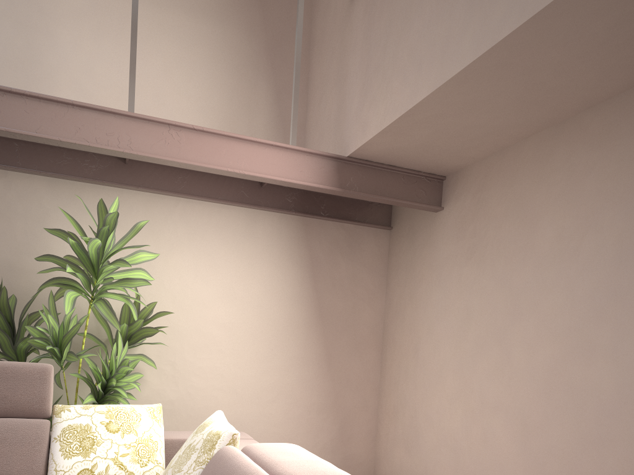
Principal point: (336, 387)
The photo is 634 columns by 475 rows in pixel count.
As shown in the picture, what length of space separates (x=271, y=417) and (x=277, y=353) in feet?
1.52

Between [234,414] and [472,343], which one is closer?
[472,343]

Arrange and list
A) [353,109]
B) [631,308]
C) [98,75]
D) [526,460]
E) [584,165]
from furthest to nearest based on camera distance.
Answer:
[98,75] → [353,109] → [526,460] → [584,165] → [631,308]

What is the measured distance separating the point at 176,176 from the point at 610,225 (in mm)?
2614

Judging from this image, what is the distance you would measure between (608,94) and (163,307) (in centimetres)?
272

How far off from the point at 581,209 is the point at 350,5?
1.95 m

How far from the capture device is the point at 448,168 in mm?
3396

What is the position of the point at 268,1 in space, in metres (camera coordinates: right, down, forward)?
(-0.47, -2.66, 3.86)

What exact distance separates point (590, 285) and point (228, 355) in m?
2.34

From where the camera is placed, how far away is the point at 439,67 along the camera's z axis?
238 cm

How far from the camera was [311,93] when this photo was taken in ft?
12.9

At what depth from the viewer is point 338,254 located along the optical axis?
4105 mm

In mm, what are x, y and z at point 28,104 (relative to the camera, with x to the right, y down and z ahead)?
(-1478, -1361, 2695)

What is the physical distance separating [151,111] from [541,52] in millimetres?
2568

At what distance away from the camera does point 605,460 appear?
235cm

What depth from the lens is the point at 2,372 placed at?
8.43ft

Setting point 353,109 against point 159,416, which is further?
point 353,109

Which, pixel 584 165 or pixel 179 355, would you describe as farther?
pixel 179 355

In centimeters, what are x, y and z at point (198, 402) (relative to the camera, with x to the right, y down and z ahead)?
(-93, 11, 381)

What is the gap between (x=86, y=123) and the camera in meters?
2.79

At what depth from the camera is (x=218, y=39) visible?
376 cm

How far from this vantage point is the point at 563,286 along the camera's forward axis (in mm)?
2601

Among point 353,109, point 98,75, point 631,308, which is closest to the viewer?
point 631,308
